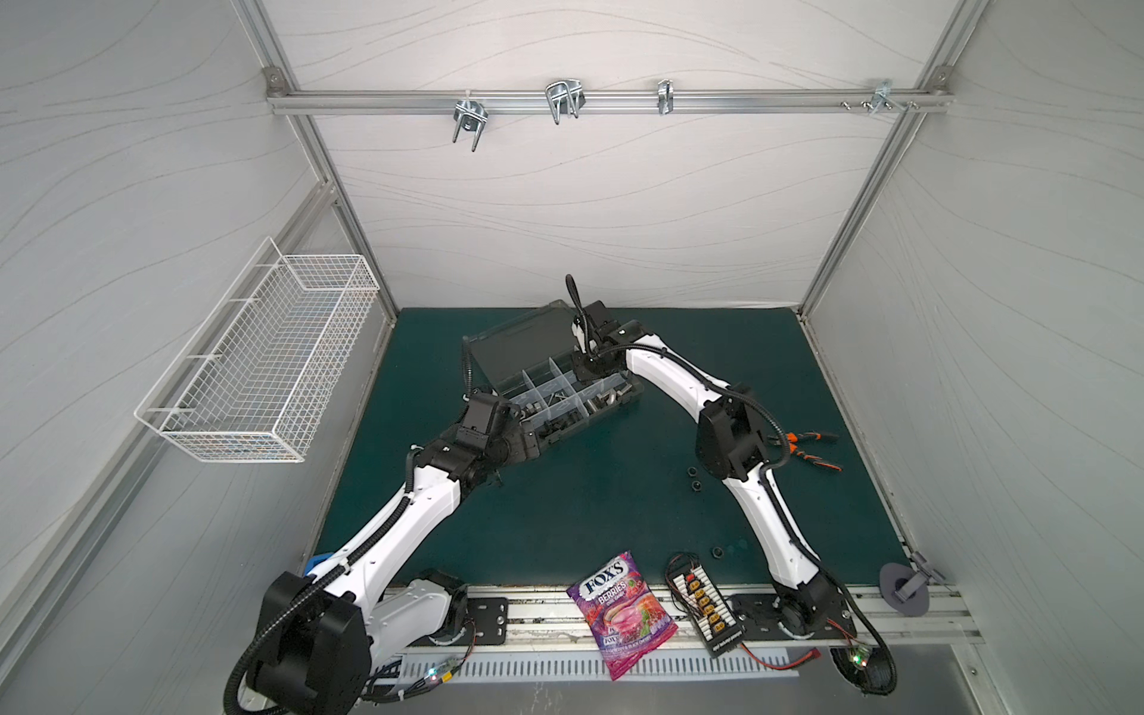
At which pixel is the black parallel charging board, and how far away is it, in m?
(687, 581), 0.778 m
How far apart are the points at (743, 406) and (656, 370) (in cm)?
14.6
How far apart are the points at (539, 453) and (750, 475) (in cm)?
35.7
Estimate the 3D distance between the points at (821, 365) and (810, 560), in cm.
64.3
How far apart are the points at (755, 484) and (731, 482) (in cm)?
3.9
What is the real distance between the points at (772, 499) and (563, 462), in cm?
46.1
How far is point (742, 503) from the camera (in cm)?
66.2
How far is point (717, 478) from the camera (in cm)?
65.8
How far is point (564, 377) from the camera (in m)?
1.029
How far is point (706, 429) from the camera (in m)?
0.612
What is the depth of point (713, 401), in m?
0.634
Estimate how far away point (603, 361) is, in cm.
77.0
